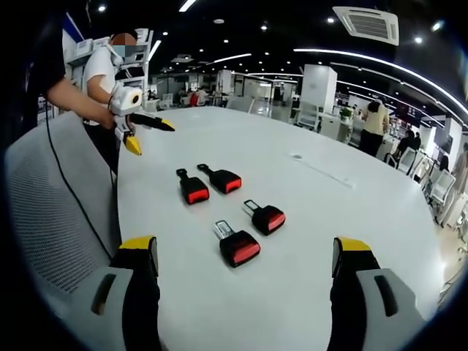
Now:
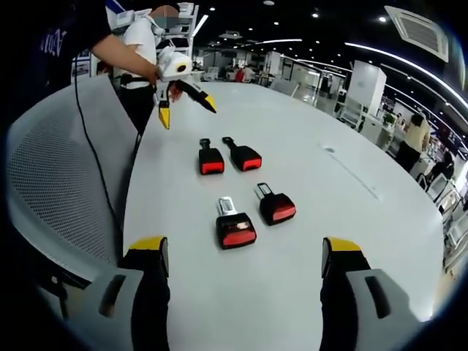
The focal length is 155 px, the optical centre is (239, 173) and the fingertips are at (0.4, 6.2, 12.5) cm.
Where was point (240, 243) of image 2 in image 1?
[248, 257]
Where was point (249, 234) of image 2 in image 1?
[254, 247]
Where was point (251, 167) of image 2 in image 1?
[233, 188]
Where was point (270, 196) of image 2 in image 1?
[259, 210]
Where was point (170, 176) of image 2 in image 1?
[159, 211]
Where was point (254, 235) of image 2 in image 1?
[258, 247]
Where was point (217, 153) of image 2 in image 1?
[199, 182]
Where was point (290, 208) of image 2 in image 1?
[280, 216]
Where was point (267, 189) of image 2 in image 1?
[253, 204]
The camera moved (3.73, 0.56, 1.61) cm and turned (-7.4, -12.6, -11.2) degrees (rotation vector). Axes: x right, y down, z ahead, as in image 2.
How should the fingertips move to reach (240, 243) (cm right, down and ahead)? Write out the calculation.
Match in image 1: (248, 257)
Lens distortion: noticeable, but triangulation still works here
With the camera's turn undone = (248, 257) rotated by (7.4, 12.6, 11.2) degrees = (267, 238)
Disparity in x = 267 - 240 = 27 px
Pixels from centre = 267 - 239 = 28 px
Depth = (focal length · move right - pixels from centre · move ahead) / disparity = (155 · 3.73 - 28 · 1.61) / 27 = (578.15 - 45.08) / 27 = 533.07 / 27 = 19.7 cm
Right of the camera ≈ 0.1 cm
Down from the camera ≈ 9.6 cm
From the fingertips = (right, down, depth) - fingertips = (0.1, 9.6, 19.7) - (0.4, 6.2, 12.5) = (-0.3, 3.4, 7.2) cm
Between the fingers? no
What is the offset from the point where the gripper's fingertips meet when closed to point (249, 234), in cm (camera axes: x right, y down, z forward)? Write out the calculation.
Match in image 1: (254, 247)
Lens distortion: small
With the camera's turn undone = (254, 247) rotated by (7.4, 12.6, 11.2) degrees = (275, 231)
Disparity in x = 275 - 249 = 26 px
Pixels from centre = 275 - 239 = 36 px
Depth = (focal length · move right - pixels from centre · move ahead) / disparity = (155 · 3.73 - 36 · 1.61) / 26 = (578.15 - 57.96) / 26 = 520.19 / 26 = 20.0 cm
Right of the camera ≈ 1.4 cm
Down from the camera ≈ 8.3 cm
From the fingertips = (right, down, depth) - fingertips = (1.4, 8.3, 20.0) - (0.4, 6.2, 12.5) = (1.0, 2.1, 7.5) cm
Between the fingers? no
